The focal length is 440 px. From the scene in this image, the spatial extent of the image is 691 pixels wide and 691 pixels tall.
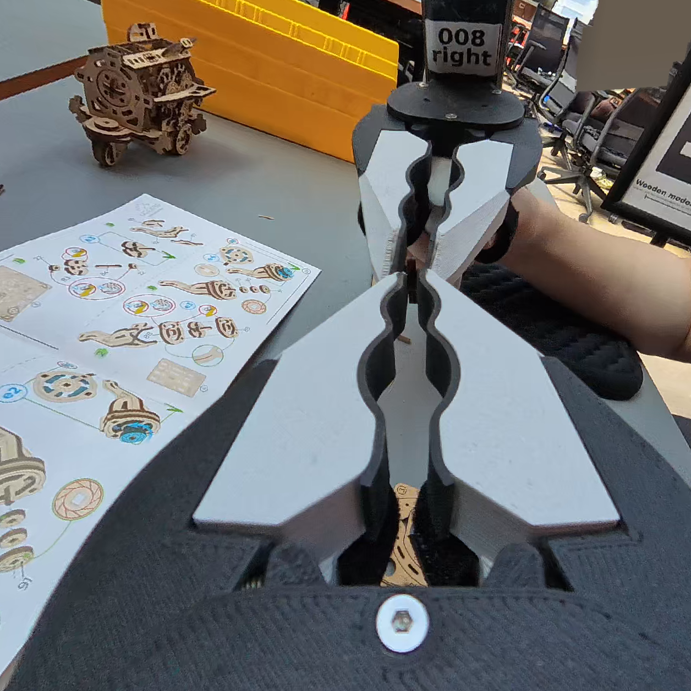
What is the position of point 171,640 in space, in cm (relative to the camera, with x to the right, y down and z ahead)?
(-1.8, 3.2, 5.6)

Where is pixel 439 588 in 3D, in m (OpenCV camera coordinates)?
(0.012, 0.029, 0.054)

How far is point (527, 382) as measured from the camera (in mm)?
84

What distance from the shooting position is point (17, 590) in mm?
167

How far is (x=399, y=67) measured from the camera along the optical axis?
197.0 cm

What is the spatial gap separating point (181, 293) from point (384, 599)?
0.256 meters

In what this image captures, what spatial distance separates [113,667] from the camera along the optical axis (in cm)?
5.5

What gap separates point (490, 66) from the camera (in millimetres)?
220

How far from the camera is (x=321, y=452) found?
0.078 meters

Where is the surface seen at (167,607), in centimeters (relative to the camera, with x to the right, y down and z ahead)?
(-2.1, 3.2, 6.2)

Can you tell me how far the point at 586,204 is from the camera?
8.747 ft

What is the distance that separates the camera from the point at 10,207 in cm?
30.6

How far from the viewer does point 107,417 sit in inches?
8.23
